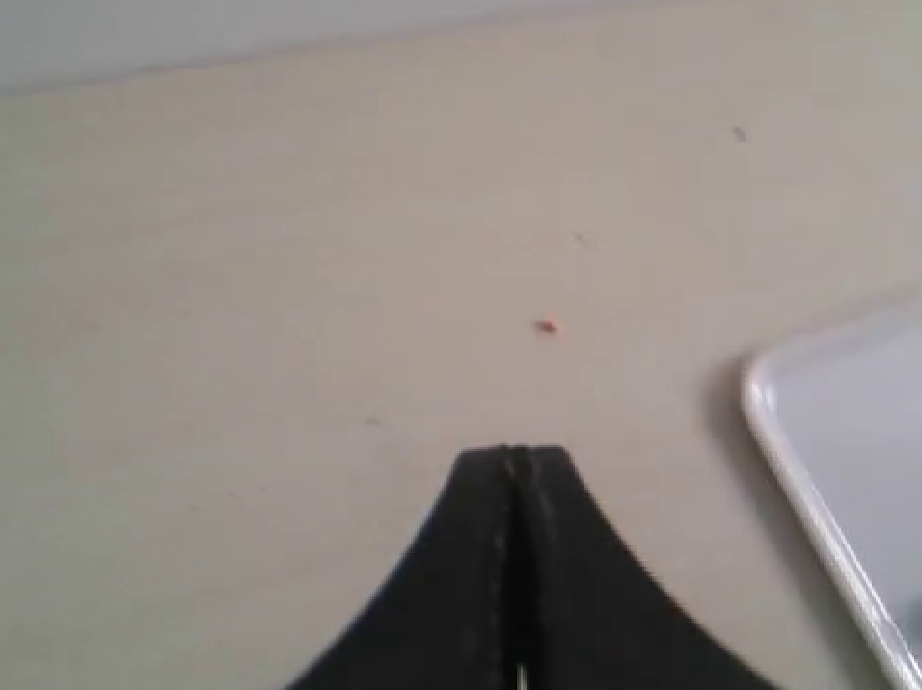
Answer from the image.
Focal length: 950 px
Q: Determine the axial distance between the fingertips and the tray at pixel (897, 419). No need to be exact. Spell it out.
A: twelve inches
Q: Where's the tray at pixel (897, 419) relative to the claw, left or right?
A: right
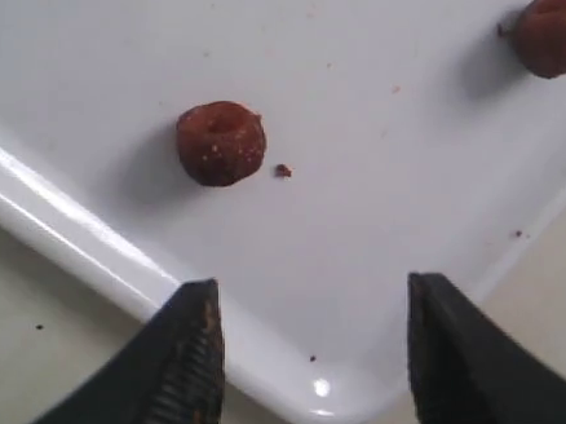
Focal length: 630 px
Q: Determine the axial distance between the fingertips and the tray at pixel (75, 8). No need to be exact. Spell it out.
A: three inches
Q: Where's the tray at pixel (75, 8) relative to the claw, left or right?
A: left
